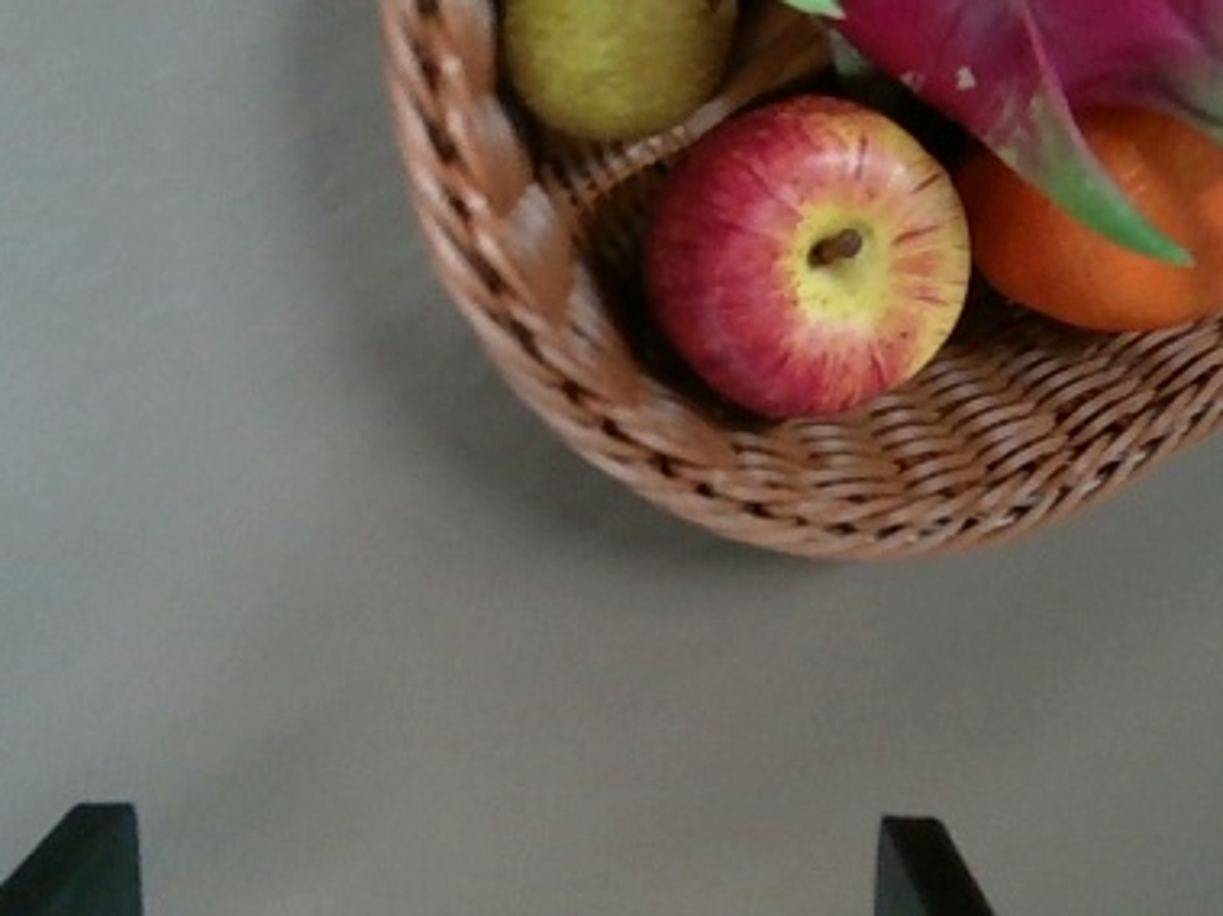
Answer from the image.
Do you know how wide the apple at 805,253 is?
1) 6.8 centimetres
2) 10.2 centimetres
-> 1)
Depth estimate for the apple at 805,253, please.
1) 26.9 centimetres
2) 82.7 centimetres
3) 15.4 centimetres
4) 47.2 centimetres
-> 1)
